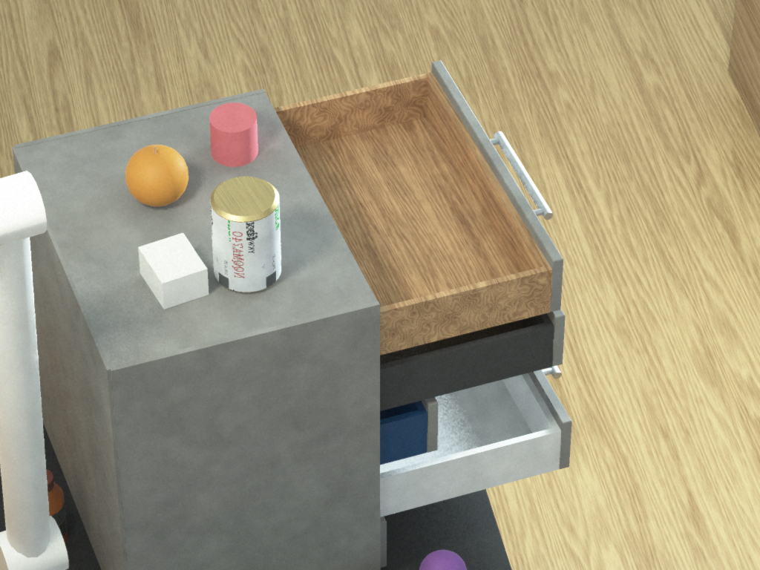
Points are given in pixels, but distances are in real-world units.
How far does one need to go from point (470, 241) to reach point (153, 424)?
45.2 cm

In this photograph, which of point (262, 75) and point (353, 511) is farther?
point (262, 75)

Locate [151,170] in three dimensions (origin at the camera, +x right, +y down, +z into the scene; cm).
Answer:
(-25.3, -12.7, 327.1)

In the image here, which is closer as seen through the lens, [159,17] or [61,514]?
[61,514]

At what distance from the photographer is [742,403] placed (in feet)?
15.283

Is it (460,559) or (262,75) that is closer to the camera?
(460,559)

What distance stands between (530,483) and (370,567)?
1084mm

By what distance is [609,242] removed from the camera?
194.56 inches

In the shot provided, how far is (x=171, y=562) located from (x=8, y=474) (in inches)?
9.98

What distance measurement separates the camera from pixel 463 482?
3.450 m

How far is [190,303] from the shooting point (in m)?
3.197

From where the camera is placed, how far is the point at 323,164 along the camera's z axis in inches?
137.82

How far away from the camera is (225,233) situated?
3155mm

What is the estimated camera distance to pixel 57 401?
3522 millimetres

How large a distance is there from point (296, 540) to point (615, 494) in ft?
3.954

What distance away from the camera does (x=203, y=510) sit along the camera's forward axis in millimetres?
3308

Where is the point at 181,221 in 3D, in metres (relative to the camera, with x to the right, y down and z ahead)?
(-0.221, -0.071, 3.297)
